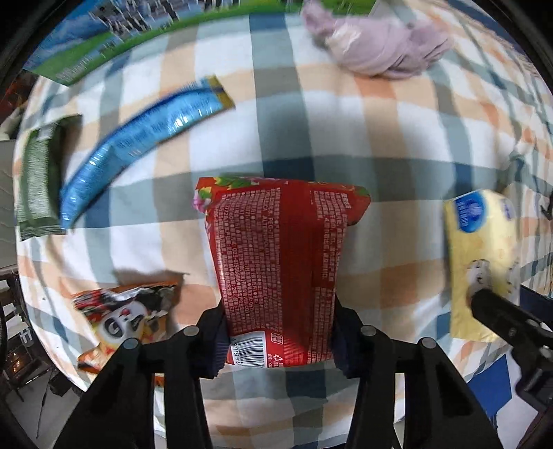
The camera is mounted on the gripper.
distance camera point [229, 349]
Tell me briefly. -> 9 cm or so.
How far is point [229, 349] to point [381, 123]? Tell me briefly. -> 14 cm
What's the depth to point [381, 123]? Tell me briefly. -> Around 10 cm.
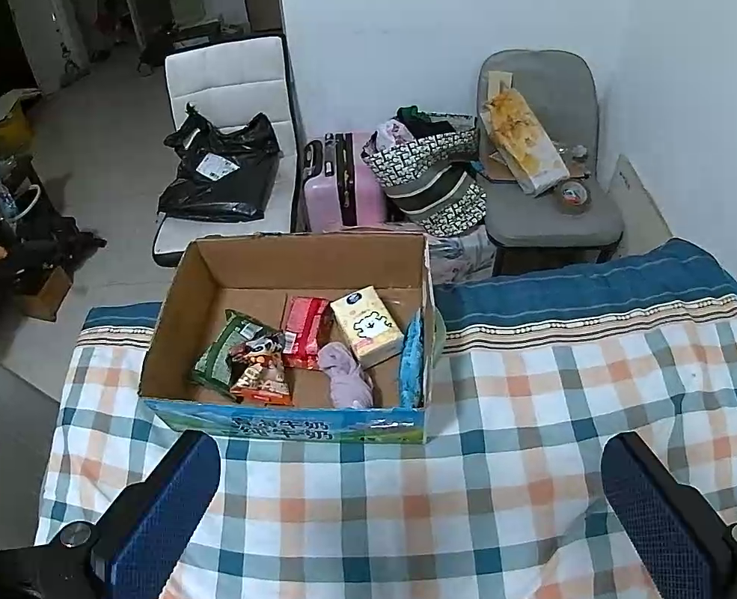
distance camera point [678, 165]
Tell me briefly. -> 89 cm or so.
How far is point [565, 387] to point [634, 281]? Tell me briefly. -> 23 cm
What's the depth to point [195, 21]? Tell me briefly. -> Around 345 cm.
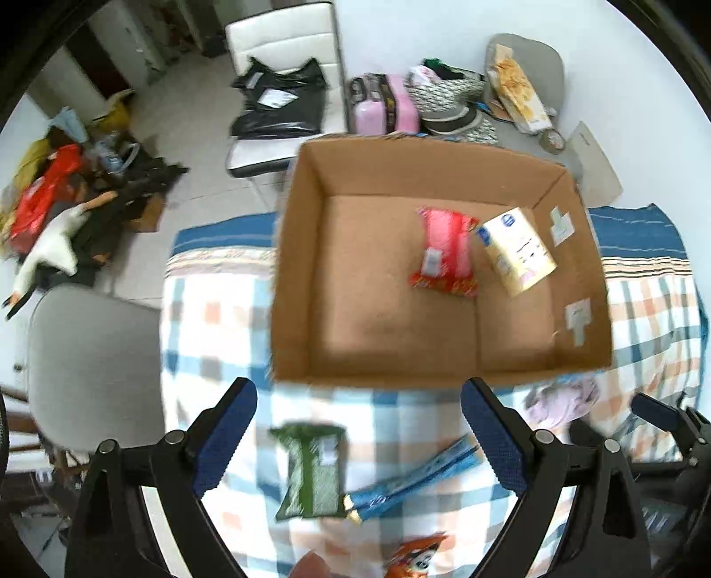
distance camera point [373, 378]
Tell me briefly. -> 30 cm or so.
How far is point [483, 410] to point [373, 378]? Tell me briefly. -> 22 cm
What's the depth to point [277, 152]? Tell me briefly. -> Around 78 cm.
